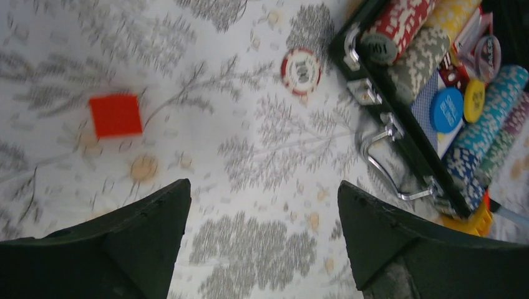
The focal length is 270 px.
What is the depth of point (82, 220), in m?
0.176
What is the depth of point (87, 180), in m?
0.175
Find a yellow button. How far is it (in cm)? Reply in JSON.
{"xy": [475, 93], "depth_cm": 29.8}
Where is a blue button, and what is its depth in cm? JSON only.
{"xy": [446, 102], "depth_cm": 28.5}
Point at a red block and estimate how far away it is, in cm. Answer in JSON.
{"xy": [116, 116], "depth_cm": 15.5}
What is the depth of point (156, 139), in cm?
19.1
